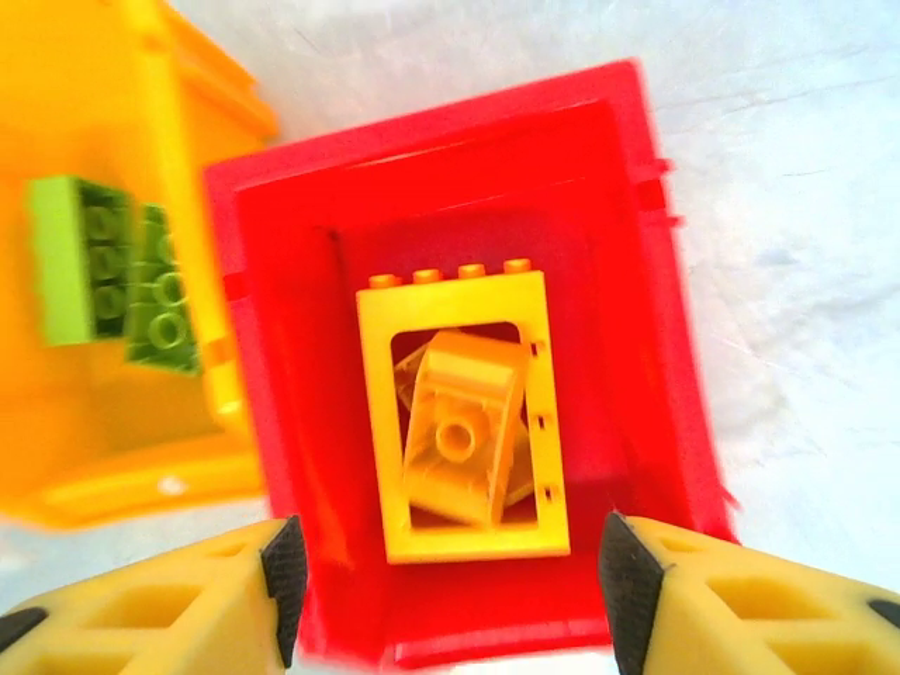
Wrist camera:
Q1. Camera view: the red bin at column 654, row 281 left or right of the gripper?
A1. Right, as far as I can tell.

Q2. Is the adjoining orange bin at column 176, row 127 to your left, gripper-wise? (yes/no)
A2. yes

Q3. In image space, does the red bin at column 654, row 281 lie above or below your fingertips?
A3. The red bin at column 654, row 281 appears above the fingertips in the 2D image.

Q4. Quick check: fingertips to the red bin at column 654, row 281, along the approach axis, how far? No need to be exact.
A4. That'd be 6 centimetres.

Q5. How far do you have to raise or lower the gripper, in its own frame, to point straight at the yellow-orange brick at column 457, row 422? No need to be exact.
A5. The up/down offset of the yellow-orange brick at column 457, row 422 from the tool axis, in the gripper's own frame, is 3 centimetres down.

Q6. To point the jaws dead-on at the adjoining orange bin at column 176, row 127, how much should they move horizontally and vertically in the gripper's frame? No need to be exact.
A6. It's 8 centimetres to the left and 6 centimetres up in the gripper's frame.

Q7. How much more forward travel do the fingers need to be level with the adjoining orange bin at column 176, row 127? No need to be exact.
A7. Looks like 9 centimetres.

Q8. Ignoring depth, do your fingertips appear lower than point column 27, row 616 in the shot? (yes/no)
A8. No.

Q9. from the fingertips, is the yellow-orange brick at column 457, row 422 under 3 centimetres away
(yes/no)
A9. no

